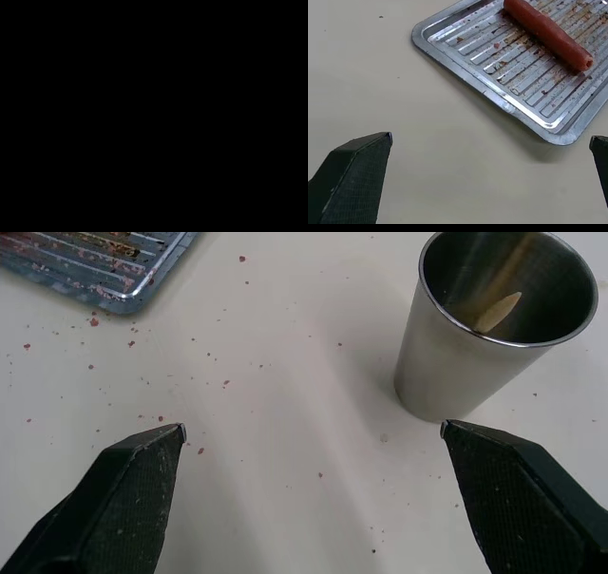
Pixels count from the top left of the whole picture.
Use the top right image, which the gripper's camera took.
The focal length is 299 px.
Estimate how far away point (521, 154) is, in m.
0.186
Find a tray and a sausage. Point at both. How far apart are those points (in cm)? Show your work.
Tray: pixel (479, 37), depth ~ 24.2 cm
Sausage: pixel (548, 32), depth ~ 24.3 cm
Offset in the image plane ~ 5.7 cm
Depth offset = 24.3 - 24.2 = 0.1 cm
Total distance = sqrt(offset in the image plane**2 + depth offset**2) = sqrt(5.7**2 + 0.1**2) = 5.7 cm
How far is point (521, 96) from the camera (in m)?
0.215
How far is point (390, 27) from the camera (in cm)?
22.4
